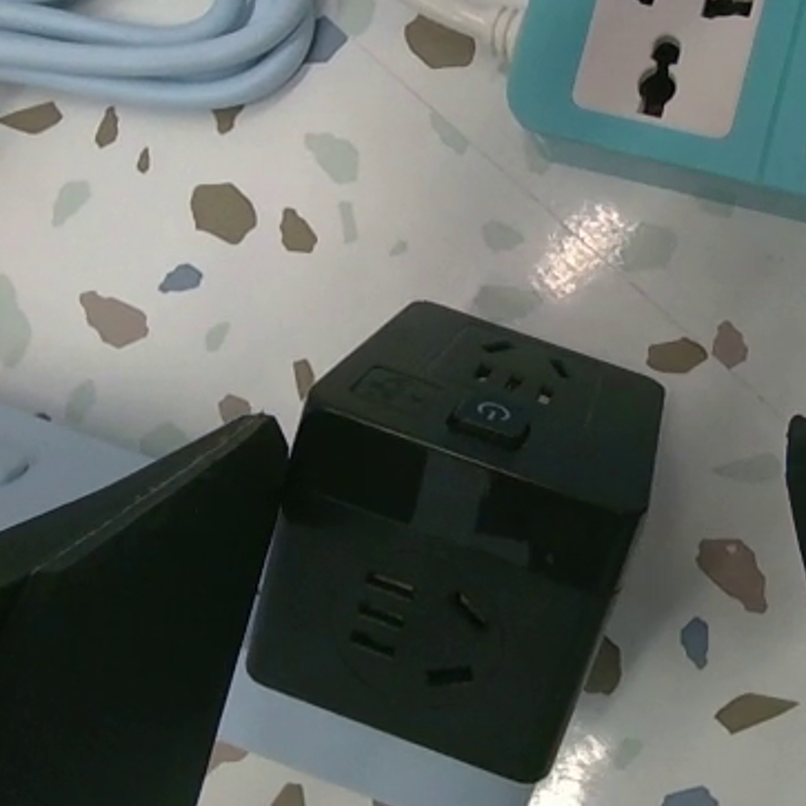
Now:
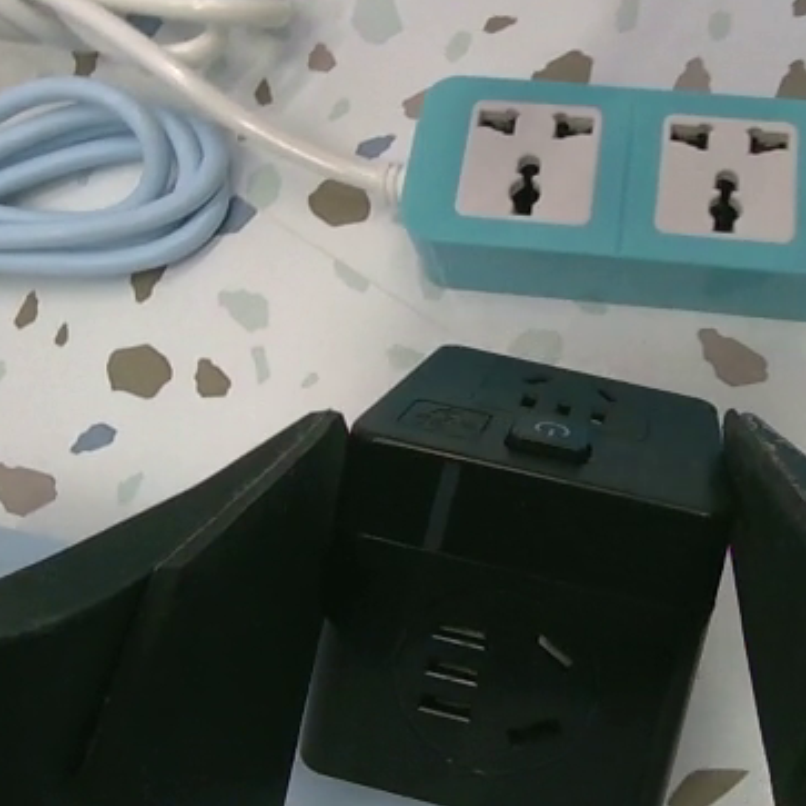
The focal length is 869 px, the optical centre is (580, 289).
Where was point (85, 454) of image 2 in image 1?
[173, 294]
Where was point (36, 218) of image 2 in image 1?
[104, 32]
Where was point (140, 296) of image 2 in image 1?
[223, 127]
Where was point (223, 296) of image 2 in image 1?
[309, 139]
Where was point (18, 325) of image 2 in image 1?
[99, 143]
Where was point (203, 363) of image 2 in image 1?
[288, 212]
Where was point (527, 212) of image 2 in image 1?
[656, 112]
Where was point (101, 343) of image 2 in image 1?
[183, 175]
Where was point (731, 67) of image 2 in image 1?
out of view
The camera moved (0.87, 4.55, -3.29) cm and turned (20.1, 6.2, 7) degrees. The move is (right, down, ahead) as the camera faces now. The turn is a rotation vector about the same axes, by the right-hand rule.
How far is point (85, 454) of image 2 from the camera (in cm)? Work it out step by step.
In image 1: (173, 294)
Lens distortion: small
With the camera's turn undone = (173, 294) rotated by (-20.1, -6.2, -7) degrees = (36, 689)
Shift in y = 689 - 454 = 235 px
Pixels from centre = 689 - 289 = 400 px
Depth = (focal length * move down - pixels from centre * move ahead) / shift = (869 * 4.55 - 400 * (-3.29)) / 235 = (3953.95 - (-1316)) / 235 = 5269.95 / 235 = 22.4 cm
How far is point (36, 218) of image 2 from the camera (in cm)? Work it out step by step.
In image 1: (104, 32)
Lens distortion: small
With the camera's turn undone = (104, 32) rotated by (-20.1, -6.2, -7) degrees = (-21, 405)
Shift in y = 405 - 218 = 187 px
Pixels from centre = 405 - 289 = 116 px
Depth = (focal length * move down - pixels from centre * move ahead) / shift = (869 * 4.55 - 116 * (-3.29)) / 187 = (3953.95 - (-381.64)) / 187 = 4335.59 / 187 = 23.2 cm
